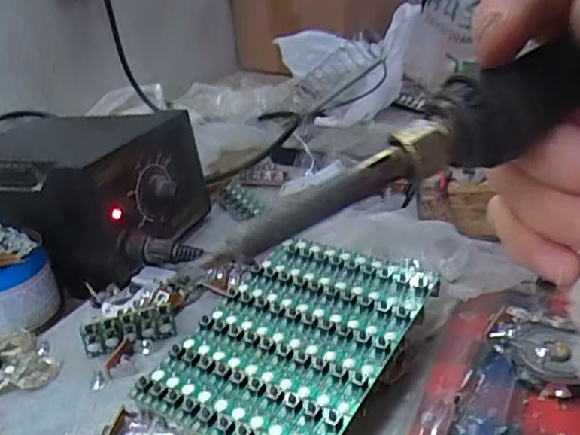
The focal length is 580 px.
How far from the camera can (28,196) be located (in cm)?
33.5

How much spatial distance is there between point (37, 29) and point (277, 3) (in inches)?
12.97

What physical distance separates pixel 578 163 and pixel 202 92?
2.202 feet

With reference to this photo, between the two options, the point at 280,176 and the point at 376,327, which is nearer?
the point at 376,327

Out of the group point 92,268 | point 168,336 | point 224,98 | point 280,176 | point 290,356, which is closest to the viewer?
point 290,356

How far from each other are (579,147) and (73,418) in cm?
23.7

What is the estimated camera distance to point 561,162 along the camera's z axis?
0.441 feet

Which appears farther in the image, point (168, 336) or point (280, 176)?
point (280, 176)

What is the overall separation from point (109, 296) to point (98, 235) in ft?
0.120

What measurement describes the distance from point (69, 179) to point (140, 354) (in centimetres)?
10.6

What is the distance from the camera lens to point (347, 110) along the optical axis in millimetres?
574

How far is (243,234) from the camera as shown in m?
0.407

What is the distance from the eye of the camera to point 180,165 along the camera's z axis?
1.294 ft

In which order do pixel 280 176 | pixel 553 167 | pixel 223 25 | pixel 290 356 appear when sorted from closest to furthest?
pixel 553 167 < pixel 290 356 < pixel 280 176 < pixel 223 25

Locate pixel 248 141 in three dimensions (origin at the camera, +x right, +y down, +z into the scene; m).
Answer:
(-0.037, -0.067, 0.509)

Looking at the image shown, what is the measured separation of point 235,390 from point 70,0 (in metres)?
0.455

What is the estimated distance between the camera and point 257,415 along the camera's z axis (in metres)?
0.237

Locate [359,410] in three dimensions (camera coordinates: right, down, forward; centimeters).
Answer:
(2.8, 7.9, 23.7)

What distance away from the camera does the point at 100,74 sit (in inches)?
23.30

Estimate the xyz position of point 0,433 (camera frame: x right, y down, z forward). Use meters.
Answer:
(-0.130, 0.097, 0.257)

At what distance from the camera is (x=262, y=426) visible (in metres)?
0.232

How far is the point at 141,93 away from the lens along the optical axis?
0.599 m

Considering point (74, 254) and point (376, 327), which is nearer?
point (376, 327)
